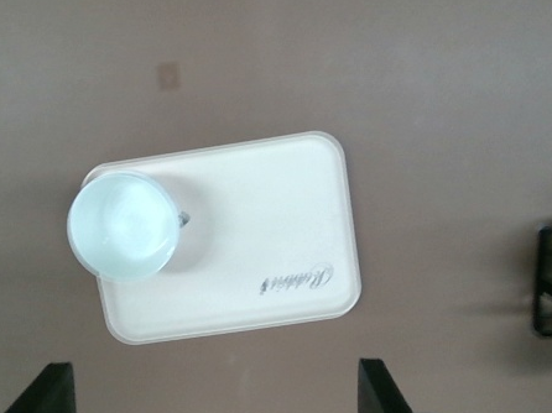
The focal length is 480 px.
### Give me the range from the camera to the point at <133, 322>.
58.5 centimetres or so.

### Work out how far the point at <162, 85> is from the point at <133, 322>.
Around 28.8 centimetres, point to point.

### What's the distance from my viewpoint to the point at <389, 102>?
The camera is 54.9 centimetres from the point at <389, 102>.

### Tell me the distance from the viewpoint to the point at <293, 210>.
Close to 56.6 centimetres.

### Distance of the point at <162, 85> from the lens?
About 53.9 centimetres from the camera.

### Taking 39 centimetres as the threshold, is the point at <547, 280> beyond it from the camera?
Yes.

### Estimate the real-world distance between the point at <484, 92> and the point at <547, 280>.
About 23.0 centimetres apart.

